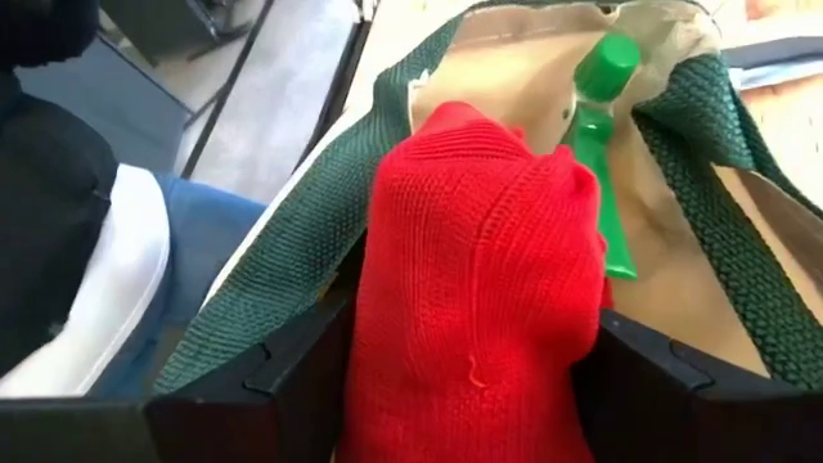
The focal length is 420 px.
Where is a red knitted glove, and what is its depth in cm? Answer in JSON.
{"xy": [476, 283], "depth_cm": 7.9}
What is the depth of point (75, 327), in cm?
51.4
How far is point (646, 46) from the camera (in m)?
0.12
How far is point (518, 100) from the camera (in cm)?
14.4
